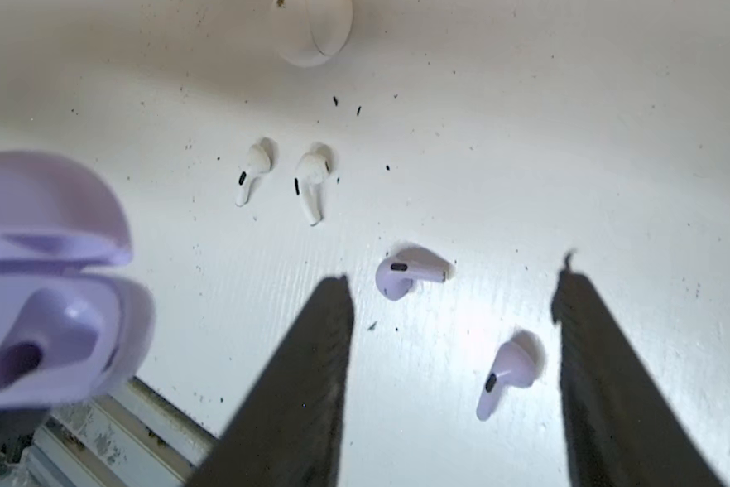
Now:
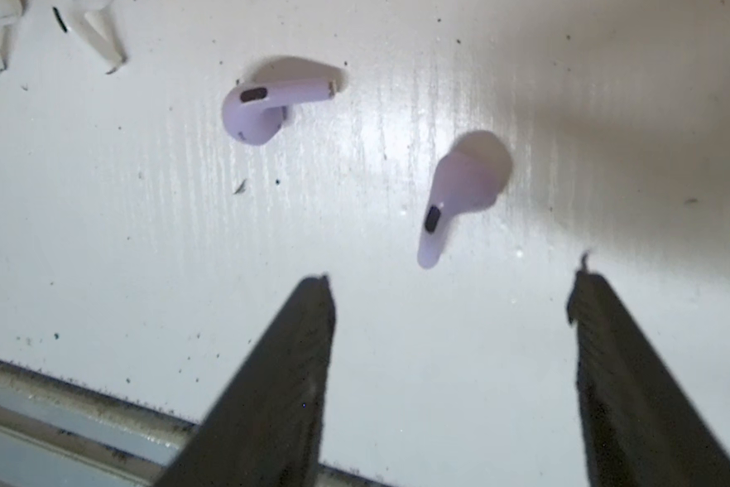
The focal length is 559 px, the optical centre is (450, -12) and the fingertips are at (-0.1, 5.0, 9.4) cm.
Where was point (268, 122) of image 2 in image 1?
[402, 287]
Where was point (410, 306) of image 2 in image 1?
[465, 448]
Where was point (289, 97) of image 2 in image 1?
[417, 274]
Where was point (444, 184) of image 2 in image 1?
[502, 362]
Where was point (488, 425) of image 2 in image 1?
out of view
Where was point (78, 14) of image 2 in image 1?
[306, 185]
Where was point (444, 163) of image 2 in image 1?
[504, 347]
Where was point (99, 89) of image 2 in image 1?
[301, 233]
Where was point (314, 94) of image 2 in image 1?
[432, 276]
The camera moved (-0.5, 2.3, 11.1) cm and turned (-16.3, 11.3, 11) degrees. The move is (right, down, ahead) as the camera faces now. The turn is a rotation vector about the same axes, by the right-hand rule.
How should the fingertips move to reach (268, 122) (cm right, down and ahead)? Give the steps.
Same point in image 1: (402, 287)
Lens distortion: small, but non-square pixels can throw off triangulation
Depth by eye ≈ 15.1 cm
Right of the camera ≈ -4.9 cm
Down from the camera ≈ 3.4 cm
Offset = (right, down, depth) - fingertips = (-4.9, 3.4, 15.1) - (-0.1, 5.0, 9.4) = (-4.8, -1.6, 5.7) cm
Between the fingers? no
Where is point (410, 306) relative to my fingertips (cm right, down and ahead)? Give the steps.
Same point in image 1: (465, 448)
Lens distortion: small, but non-square pixels can throw off triangulation
Depth by eye ≈ 15.3 cm
Right of the camera ≈ -1.1 cm
Down from the camera ≈ 8.2 cm
Offset = (right, down, depth) - fingertips = (-1.1, 8.2, 15.3) - (-0.1, 5.0, 9.4) = (-1.0, 3.2, 5.9) cm
Between the fingers? no
